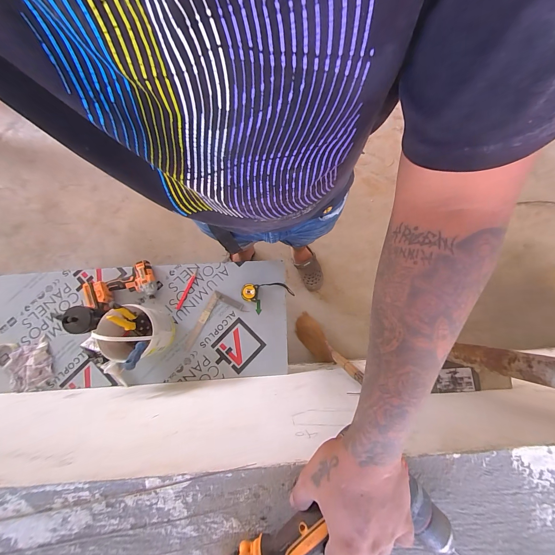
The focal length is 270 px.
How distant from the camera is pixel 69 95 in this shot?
188 millimetres

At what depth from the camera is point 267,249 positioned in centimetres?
139.9

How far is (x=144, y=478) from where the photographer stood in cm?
34.8

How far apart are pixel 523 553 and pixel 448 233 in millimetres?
436

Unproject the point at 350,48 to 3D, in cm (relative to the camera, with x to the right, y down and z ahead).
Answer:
(4.5, -14.0, 16.7)

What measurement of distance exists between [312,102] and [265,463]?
0.41 metres

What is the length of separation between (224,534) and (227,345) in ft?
2.30

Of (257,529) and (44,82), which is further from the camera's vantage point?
(257,529)

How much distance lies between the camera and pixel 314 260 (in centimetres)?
136.2

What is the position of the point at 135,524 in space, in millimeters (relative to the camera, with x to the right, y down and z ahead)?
(-177, 308, 339)

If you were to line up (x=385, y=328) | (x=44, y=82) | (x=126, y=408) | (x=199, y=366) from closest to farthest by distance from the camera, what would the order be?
(x=44, y=82) < (x=385, y=328) < (x=126, y=408) < (x=199, y=366)

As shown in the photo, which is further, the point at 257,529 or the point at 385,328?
the point at 257,529

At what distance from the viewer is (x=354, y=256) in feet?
4.79

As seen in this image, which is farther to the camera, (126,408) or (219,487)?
(126,408)

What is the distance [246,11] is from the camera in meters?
0.16

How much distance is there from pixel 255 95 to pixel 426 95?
0.12 m

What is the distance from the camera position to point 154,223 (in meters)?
1.48

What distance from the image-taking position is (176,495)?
345mm

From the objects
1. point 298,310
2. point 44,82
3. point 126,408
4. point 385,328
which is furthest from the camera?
point 298,310

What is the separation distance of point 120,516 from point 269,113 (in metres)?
0.49

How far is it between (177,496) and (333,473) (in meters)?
0.21

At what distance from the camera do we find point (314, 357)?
4.382ft

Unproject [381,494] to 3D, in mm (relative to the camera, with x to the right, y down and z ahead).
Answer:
(100, 209, 262)
